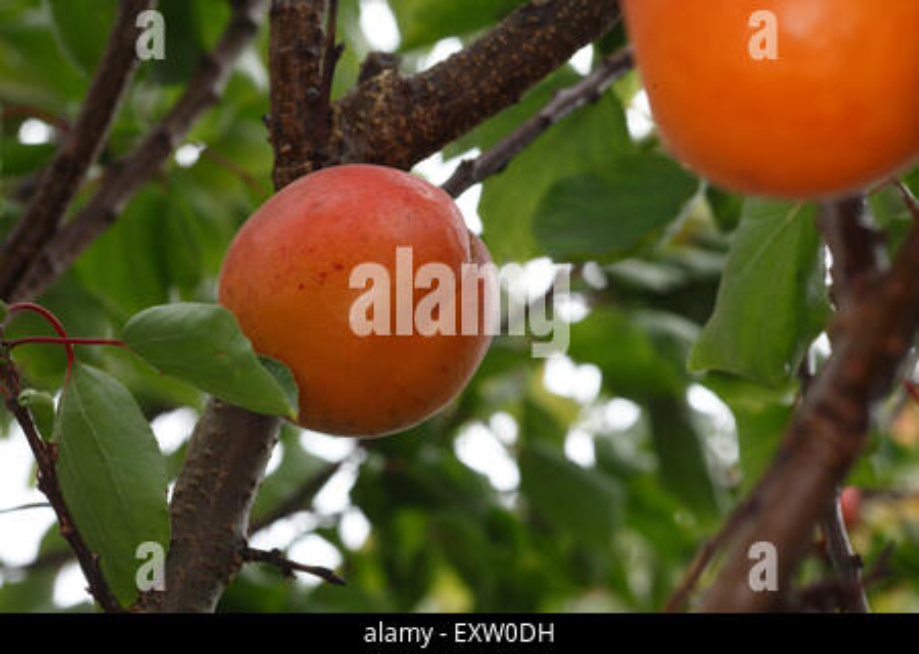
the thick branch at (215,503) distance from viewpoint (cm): 32.5
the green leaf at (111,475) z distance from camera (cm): 29.8
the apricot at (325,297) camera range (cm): 30.0
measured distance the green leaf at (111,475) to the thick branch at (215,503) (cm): 3.2
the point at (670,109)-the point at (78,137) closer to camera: point at (670,109)
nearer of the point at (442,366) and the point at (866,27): point at (866,27)
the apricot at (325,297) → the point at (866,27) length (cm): 10.8
